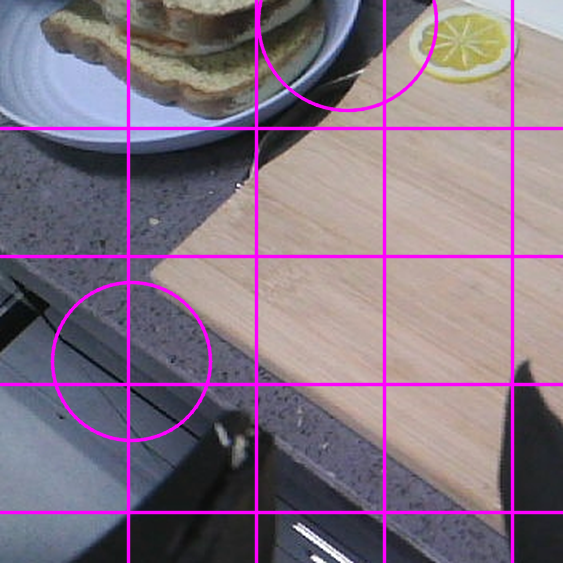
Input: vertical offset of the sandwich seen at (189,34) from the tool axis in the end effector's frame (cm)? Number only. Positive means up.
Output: 3.2
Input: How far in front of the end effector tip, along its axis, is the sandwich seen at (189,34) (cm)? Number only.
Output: 30.3
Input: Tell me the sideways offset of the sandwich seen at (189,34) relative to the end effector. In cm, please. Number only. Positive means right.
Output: -9.2
